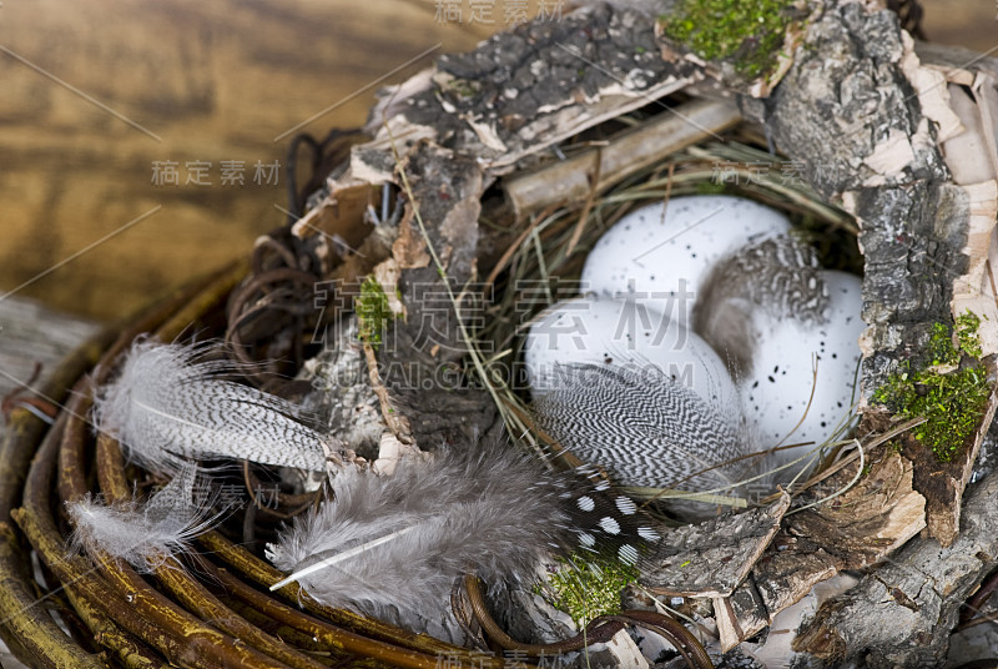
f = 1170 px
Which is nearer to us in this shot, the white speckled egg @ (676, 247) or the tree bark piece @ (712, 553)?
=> tree bark piece
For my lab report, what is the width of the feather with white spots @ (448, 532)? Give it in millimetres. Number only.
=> 24
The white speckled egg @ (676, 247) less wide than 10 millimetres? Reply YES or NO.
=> NO.
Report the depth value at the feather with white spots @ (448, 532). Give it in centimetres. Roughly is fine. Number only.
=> 19
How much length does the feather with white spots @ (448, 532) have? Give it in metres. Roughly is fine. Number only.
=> 0.06
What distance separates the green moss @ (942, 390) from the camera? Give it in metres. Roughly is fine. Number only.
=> 0.19
